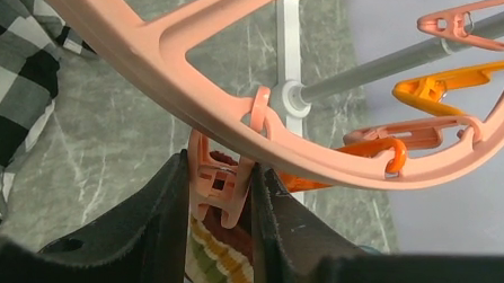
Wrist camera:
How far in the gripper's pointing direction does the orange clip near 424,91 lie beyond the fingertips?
7.6 centimeters

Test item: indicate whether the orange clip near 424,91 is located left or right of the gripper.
Right

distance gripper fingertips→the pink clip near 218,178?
0.6 centimeters

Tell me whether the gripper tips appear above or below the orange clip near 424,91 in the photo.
Below

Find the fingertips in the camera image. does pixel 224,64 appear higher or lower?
Higher

